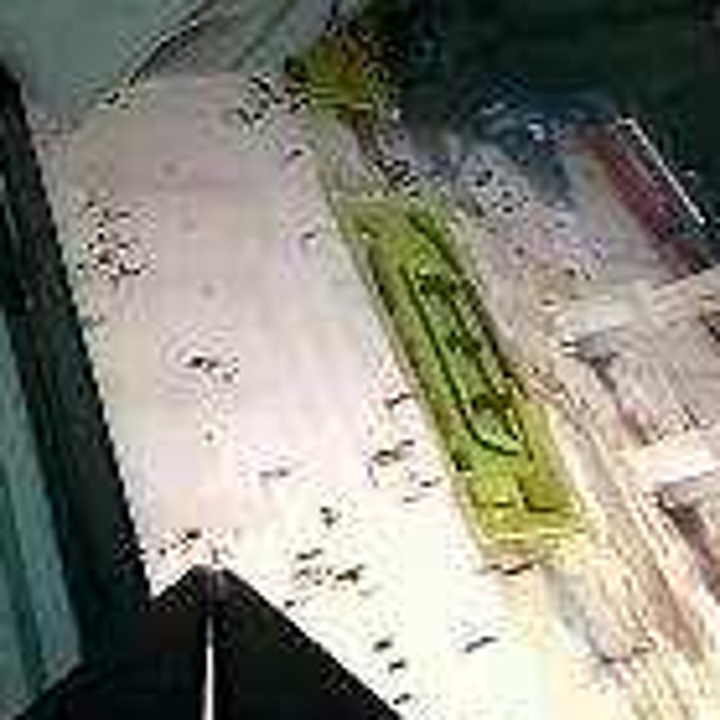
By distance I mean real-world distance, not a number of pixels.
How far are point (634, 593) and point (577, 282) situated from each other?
0.132 m

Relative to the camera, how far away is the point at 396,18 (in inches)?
22.83

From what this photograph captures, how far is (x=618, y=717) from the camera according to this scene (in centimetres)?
38.5

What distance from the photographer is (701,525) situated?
0.419m

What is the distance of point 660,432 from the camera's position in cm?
44.0

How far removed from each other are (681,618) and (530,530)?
0.056 m

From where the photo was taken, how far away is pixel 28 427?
1.632 feet

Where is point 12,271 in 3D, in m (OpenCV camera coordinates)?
(-0.163, -0.042, 0.550)

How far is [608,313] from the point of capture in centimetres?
47.4

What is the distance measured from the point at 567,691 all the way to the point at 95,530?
191 millimetres

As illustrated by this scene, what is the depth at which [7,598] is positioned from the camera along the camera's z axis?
1.490 ft

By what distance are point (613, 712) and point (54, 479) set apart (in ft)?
0.778

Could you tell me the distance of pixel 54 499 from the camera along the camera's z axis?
47.5cm

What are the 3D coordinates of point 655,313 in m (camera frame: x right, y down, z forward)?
(0.110, -0.017, 0.471)

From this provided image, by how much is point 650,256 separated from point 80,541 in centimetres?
25.0

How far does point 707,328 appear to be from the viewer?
464 mm

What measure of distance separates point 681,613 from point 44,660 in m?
0.230

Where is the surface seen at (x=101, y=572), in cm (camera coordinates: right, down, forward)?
(-10.1, 8.3, 45.2)
